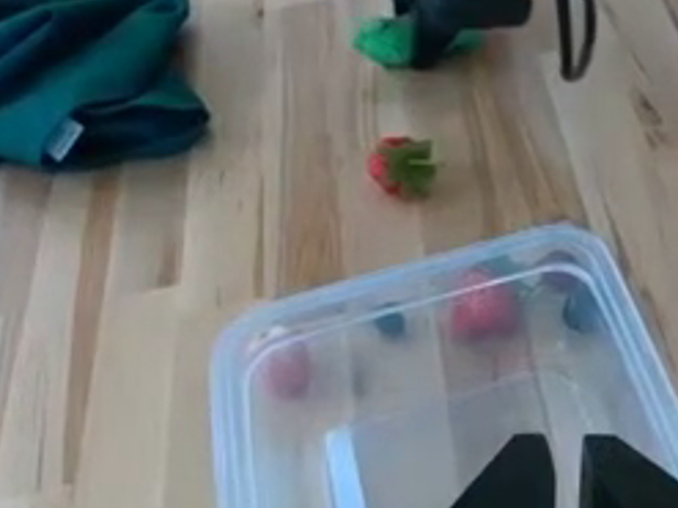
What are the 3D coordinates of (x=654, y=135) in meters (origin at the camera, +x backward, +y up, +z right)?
(-0.498, 0.069, 0.183)

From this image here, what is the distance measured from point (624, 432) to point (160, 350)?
0.812 ft

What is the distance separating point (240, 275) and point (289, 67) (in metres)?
0.189

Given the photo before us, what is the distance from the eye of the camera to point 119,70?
607 millimetres

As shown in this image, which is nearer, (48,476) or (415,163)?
(48,476)

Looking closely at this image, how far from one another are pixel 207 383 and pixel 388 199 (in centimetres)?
14.7

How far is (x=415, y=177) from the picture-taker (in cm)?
51.0

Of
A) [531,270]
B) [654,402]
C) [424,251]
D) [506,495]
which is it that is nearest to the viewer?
[506,495]

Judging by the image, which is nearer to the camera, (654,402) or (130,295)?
(654,402)

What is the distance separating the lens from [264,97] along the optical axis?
0.622 metres

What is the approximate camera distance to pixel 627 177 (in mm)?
482

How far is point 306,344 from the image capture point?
44.1cm

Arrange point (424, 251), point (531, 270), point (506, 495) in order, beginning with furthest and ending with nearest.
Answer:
1. point (424, 251)
2. point (531, 270)
3. point (506, 495)

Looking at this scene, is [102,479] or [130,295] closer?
[102,479]

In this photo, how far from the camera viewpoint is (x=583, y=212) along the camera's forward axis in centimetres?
47.4

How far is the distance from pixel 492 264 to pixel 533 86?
0.541ft

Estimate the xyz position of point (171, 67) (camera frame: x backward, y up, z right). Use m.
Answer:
(-0.667, 0.129, -0.113)

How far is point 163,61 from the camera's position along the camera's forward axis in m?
0.634

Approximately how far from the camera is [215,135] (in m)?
0.604

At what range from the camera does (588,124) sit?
1.707ft

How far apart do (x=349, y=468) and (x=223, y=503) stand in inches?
2.25

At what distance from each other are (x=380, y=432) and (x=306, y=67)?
0.307 meters

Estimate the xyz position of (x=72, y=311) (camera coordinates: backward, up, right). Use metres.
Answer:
(-0.528, -0.034, -0.145)
